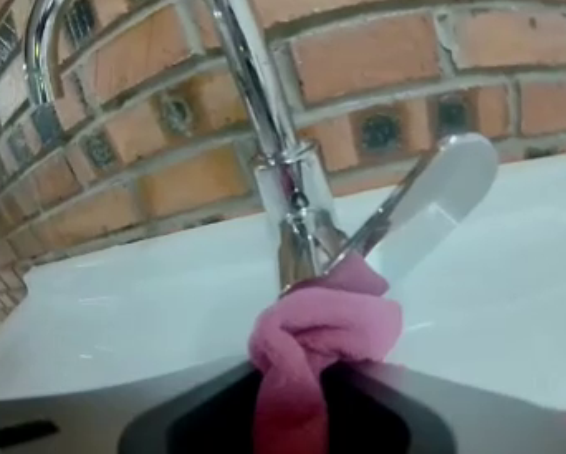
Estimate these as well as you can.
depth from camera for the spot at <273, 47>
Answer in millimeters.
162 mm
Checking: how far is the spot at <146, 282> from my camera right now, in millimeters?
248 mm
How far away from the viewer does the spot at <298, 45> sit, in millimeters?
160 mm
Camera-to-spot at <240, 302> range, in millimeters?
202 mm
